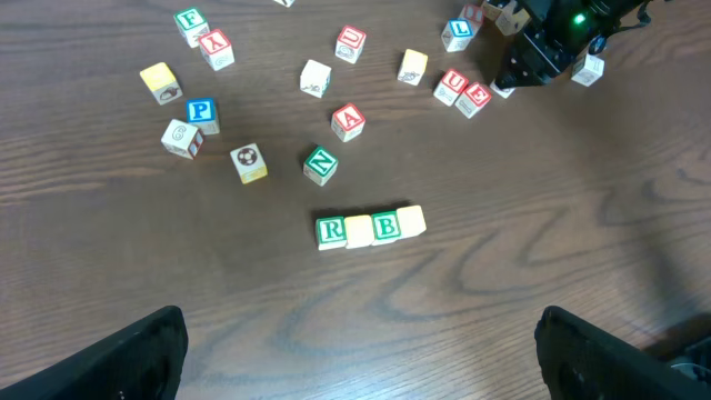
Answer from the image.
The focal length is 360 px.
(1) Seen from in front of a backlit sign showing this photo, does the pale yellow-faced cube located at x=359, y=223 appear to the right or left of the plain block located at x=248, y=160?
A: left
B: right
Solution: B
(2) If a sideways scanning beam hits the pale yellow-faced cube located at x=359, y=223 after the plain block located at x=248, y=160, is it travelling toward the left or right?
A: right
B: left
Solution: A
